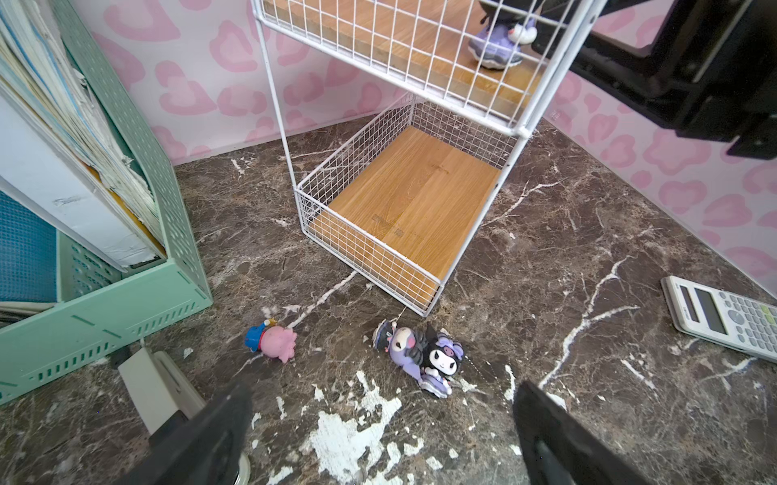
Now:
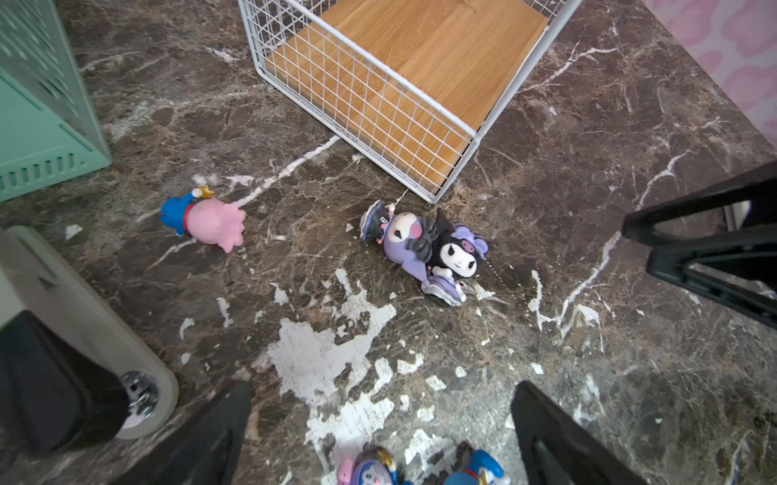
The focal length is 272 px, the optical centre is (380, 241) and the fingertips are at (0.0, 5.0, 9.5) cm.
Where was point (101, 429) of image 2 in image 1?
out of view
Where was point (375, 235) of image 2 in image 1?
[383, 345]
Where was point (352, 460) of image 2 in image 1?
out of view
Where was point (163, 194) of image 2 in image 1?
[243, 322]
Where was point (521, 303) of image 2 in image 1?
[499, 393]
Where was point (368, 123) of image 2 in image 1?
[375, 266]
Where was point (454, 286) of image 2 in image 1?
[441, 382]
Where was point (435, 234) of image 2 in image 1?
[424, 343]
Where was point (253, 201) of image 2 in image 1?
[300, 323]
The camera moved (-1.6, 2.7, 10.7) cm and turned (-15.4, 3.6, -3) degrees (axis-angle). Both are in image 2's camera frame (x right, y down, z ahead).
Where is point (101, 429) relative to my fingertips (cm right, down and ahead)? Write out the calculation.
Same point in image 1: out of view, so can't triangulate
Depth ≈ 12.2 cm
Right of the camera ≈ -12.5 cm
Down from the camera ≈ 7.9 cm
From the fingertips = (right, down, depth) − fingertips = (-12.5, 7.9, 12.2) − (0.0, 5.0, 9.5) = (-12.5, 2.9, 2.7) cm
If I closed now, would that point be between the fingertips? no
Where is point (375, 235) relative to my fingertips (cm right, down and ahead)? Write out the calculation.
Same point in image 1: (383, 345)
Lens distortion: small, but non-square pixels can throw off triangulation
Depth ≈ 20.6 cm
Right of the camera = (x − centre x) × depth / focal length = (375 − 380) × 20.6 / 272 = -0.4 cm
Down from the camera = (y − centre y) × depth / focal length = (235 − 241) × 20.6 / 272 = -0.5 cm
From the fingertips = (right, down, depth) − fingertips = (-0.4, -0.5, 20.6) − (0.0, 5.0, 9.5) = (-0.4, -5.5, 11.1) cm
If I closed now, would that point be between the fingertips? no
